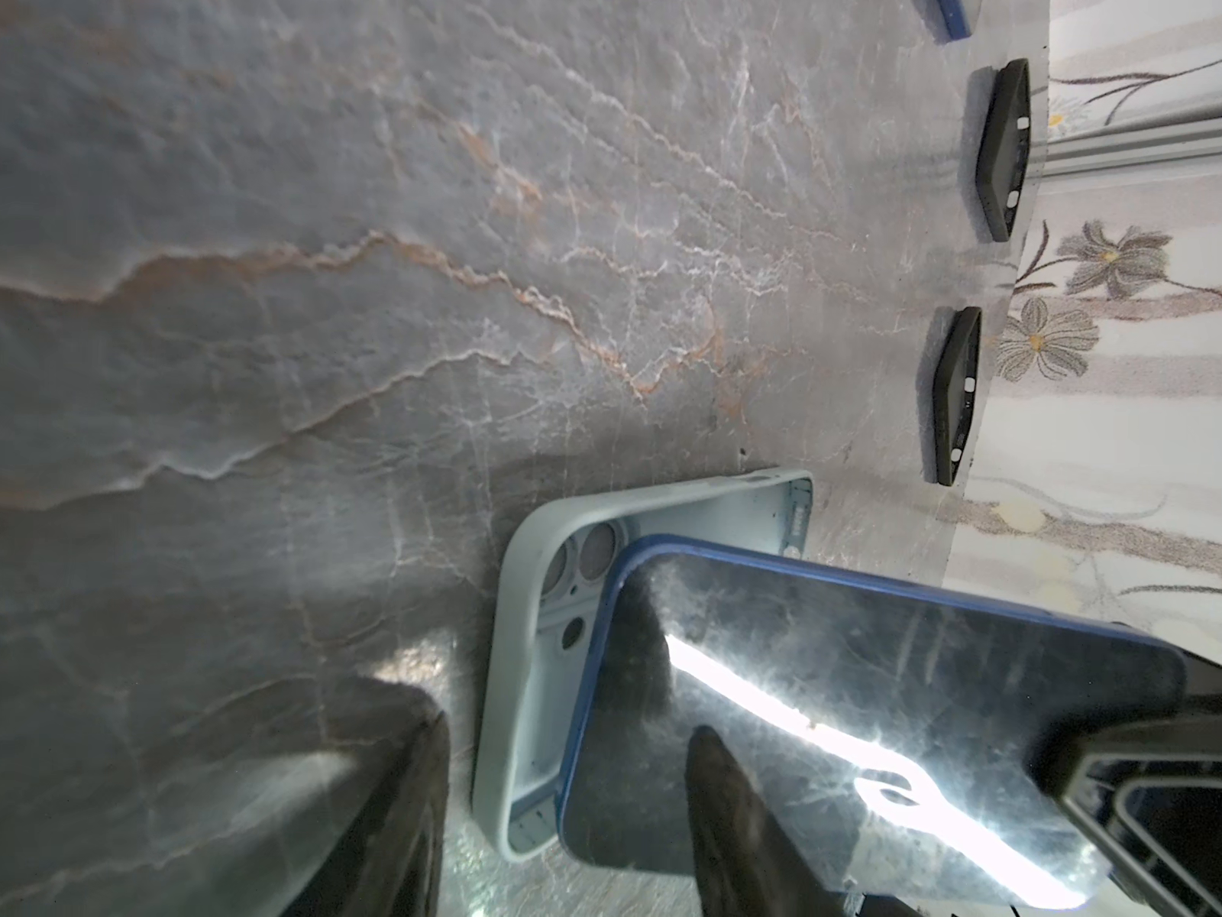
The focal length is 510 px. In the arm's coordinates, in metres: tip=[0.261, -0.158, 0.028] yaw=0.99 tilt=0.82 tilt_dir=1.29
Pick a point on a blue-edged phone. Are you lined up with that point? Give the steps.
Blue-edged phone: at (890, 701)
Spot straight below the gripper: (514, 708)
Offset right in the image ~ 0.068 m
Offset up in the image ~ -0.009 m
Image right, in the arm's axes = (cos(yaw), sin(yaw)) = (cos(0.99), sin(0.99)) = (0.549, 0.836)
Image up, in the arm's axes = (-sin(yaw), cos(yaw)) = (-0.836, 0.549)
Move = offset right * image right + offset up * image up = 0.068 * (0.549, 0.836) + (-0.009) * (-0.836, 0.549) = (0.045, 0.052) m
Goal = tip + move = (0.261, -0.158) + (0.045, 0.052) = (0.306, -0.106) m
Length of the move = sqrt(0.045**2 + 0.052**2) = 0.069 m
Lined up (within 0.02 m)? 0.069 >= 0.02, so no
